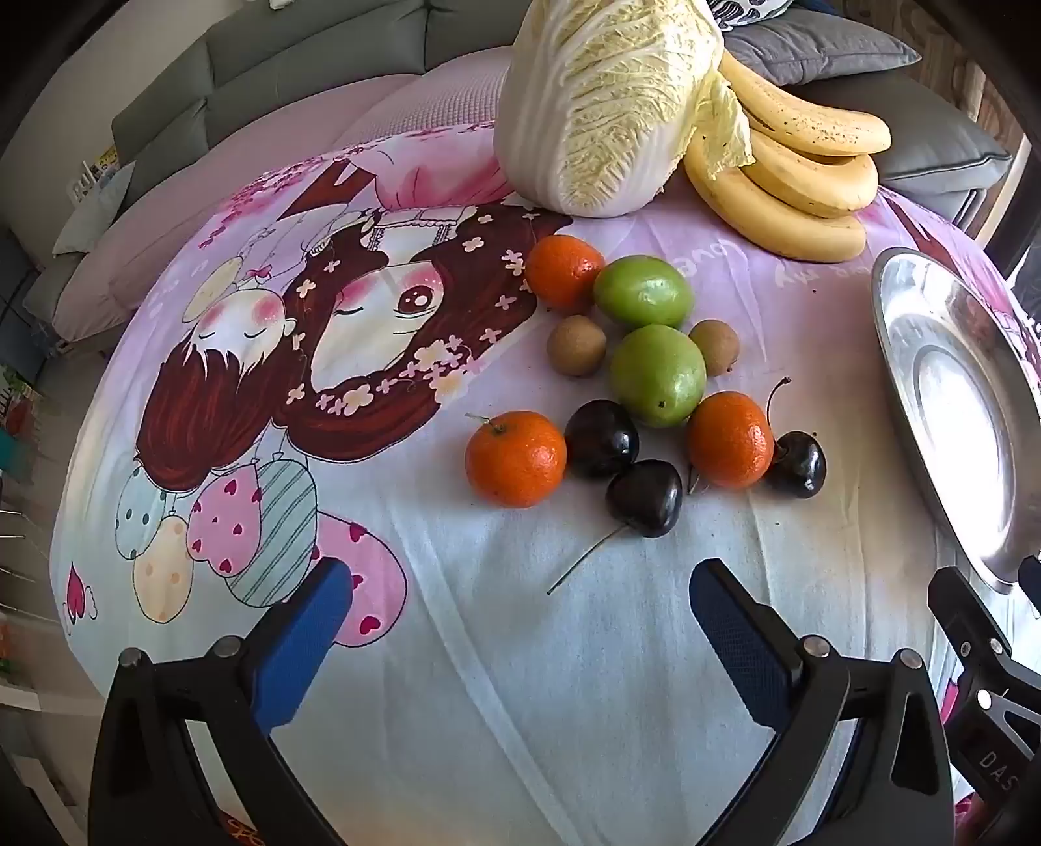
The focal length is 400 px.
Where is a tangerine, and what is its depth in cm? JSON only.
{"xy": [518, 453], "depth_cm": 13.4}
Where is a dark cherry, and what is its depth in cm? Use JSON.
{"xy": [602, 436], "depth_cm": 14.4}
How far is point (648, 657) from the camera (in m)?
0.124
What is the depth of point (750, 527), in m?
0.138
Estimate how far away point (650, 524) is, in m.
0.133
